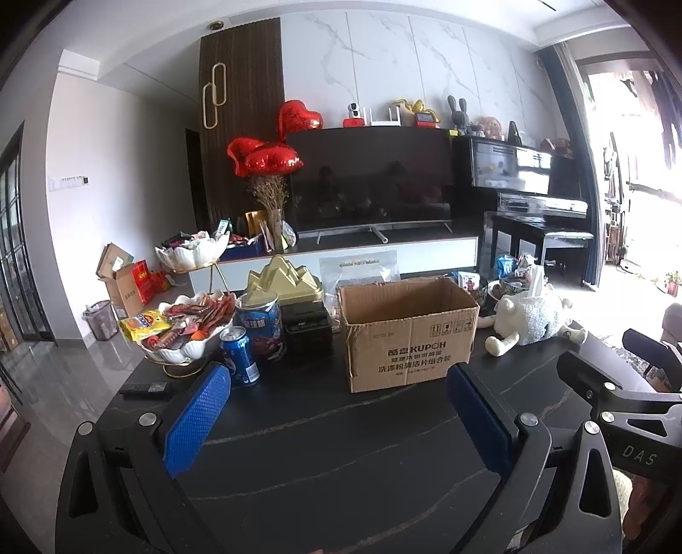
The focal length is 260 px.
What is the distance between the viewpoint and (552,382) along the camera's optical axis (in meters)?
0.368

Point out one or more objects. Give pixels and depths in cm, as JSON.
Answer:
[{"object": "gold mountain-shaped box", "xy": [284, 284], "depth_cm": 63.5}, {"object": "black table", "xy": [341, 448], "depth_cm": 34.6}, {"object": "white plush sheep", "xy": [531, 318], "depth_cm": 46.7}, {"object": "blue can", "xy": [240, 356], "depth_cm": 45.7}, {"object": "blue snack tin", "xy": [262, 324], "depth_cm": 51.7}, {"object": "open cardboard box", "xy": [409, 337], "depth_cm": 40.5}]

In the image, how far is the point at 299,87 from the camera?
4.860 ft

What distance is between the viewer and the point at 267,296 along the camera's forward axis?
62.2cm

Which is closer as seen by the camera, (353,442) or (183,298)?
(353,442)

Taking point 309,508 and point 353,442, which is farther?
point 353,442

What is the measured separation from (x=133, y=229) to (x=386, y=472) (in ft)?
9.643

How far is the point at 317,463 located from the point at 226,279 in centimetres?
144.5

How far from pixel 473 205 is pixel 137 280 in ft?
9.445

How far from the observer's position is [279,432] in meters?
0.379

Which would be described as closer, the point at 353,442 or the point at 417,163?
the point at 353,442

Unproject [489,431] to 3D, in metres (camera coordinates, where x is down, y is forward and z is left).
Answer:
(0.048, 0.069, -0.052)

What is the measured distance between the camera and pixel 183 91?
2.164m

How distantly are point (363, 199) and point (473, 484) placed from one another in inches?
68.25

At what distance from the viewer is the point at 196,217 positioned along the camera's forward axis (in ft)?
11.395

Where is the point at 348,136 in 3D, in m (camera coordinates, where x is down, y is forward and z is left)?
(-1.024, 1.538, -0.069)

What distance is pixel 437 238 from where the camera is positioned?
1.610 metres

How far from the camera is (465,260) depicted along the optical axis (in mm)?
1640
